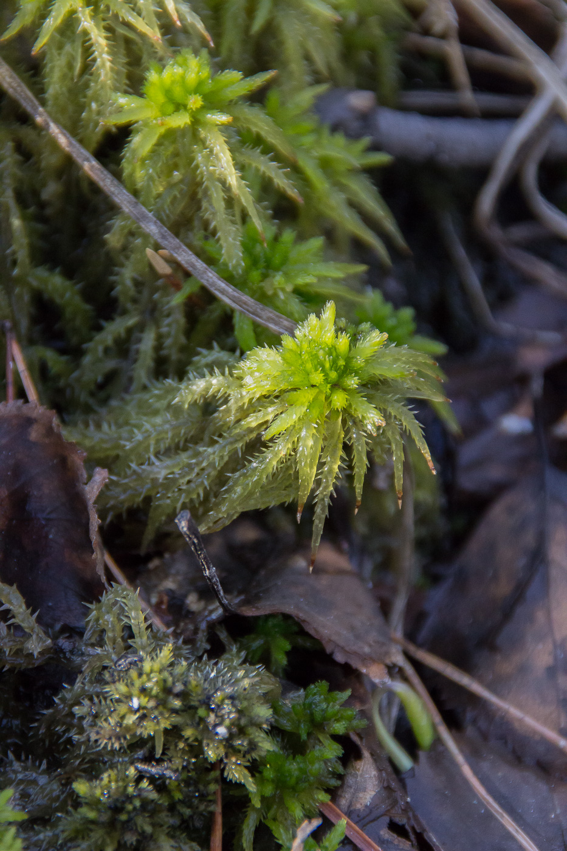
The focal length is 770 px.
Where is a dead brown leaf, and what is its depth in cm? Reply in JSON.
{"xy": [328, 608], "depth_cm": 7.4}
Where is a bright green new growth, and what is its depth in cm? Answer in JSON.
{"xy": [263, 427], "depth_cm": 7.6}
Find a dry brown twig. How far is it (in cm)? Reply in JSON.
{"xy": [471, 56], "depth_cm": 10.3}
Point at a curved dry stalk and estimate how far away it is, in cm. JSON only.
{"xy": [403, 550], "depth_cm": 8.6}
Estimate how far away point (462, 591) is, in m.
0.088
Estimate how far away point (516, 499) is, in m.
0.092
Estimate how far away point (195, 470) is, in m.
0.077
